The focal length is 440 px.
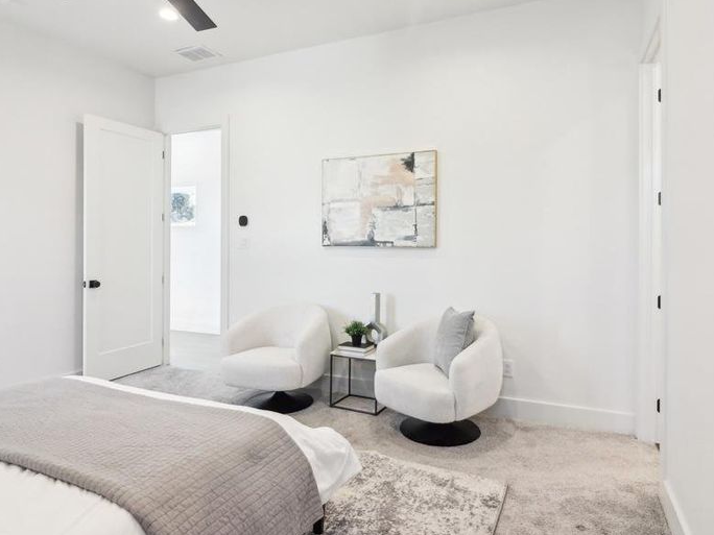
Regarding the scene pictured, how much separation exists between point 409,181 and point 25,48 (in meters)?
3.22

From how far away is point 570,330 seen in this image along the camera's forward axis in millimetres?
2953

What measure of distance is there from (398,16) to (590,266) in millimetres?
2290

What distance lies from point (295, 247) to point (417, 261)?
1.13 meters

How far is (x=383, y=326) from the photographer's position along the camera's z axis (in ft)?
11.4

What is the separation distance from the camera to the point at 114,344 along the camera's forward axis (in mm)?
4146

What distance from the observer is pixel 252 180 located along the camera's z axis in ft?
13.5

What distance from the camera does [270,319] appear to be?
148 inches

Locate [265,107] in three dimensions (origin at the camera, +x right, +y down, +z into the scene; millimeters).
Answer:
(-820, -1452, 4035)

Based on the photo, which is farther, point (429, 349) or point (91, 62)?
point (91, 62)

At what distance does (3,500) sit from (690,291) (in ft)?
7.37

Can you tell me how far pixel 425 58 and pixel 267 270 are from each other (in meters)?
2.22

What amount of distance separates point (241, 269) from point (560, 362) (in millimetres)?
2819

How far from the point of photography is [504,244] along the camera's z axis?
3.12m

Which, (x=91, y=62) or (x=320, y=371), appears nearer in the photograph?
(x=320, y=371)

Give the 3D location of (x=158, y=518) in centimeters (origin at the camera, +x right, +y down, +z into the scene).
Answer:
(-51, 65, 118)

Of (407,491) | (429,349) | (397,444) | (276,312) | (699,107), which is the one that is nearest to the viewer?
(699,107)

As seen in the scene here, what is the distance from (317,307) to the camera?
3.67 metres

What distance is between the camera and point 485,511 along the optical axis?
1.98 metres

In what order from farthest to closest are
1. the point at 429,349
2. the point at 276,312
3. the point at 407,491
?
the point at 276,312 → the point at 429,349 → the point at 407,491

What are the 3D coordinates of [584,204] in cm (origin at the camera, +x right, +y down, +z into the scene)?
(154, -43, 290)

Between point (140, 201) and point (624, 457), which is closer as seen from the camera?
point (624, 457)

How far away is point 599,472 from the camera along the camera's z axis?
7.58 ft
